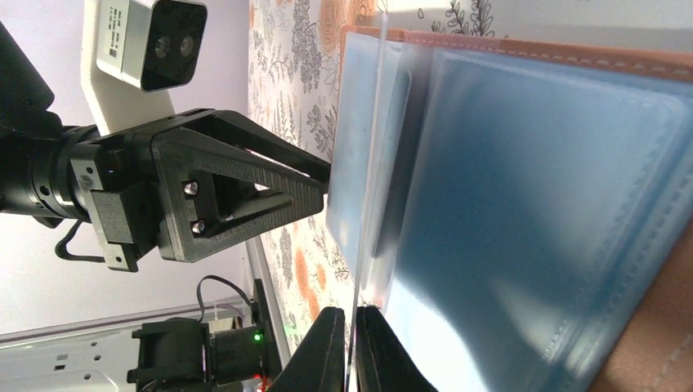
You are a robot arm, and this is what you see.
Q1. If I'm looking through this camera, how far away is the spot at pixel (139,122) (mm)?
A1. approximately 182 millimetres

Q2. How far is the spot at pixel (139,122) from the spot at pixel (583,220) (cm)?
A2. approximately 19.8 centimetres

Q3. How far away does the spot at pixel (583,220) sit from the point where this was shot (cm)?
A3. approximately 6.0 centimetres

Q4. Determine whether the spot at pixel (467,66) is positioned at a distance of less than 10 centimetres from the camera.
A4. yes

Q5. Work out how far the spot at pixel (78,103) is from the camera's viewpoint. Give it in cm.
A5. approximately 49.8 centimetres

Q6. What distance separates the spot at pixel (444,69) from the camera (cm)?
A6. approximately 8.9 centimetres

